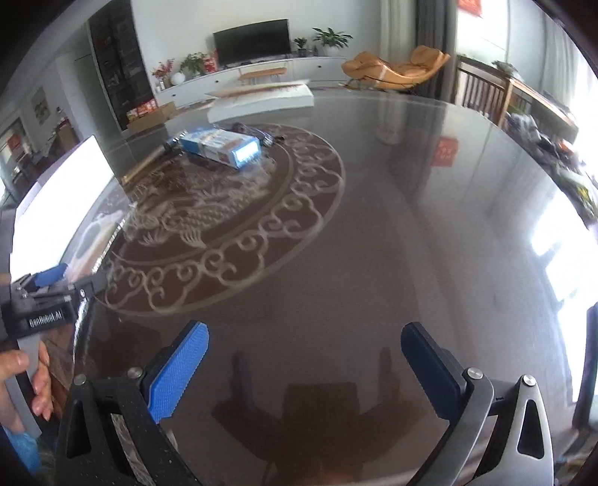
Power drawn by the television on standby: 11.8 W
Q: What's the distance from my viewpoint to pixel (266, 66) (centimetres)?
A: 184.5 cm.
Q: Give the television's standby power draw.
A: The television draws 11.8 W on standby.
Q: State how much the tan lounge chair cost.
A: The photo can't show what the chair cost, so I can't tell.
Q: Kindly provide the distance between the glossy round table at (374, 242) and pixel (451, 102). In centimetres, please.
A: 239.0 cm.
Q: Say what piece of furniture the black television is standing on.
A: A long white cabinet.
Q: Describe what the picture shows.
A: A gripper's two blue-padded fingers reach over a glossy dark table with an ornate round pattern and a blue-and-white box on it, in a living room with a television, plants and a tan lounge chair, while a hand holds another gripper at the left.
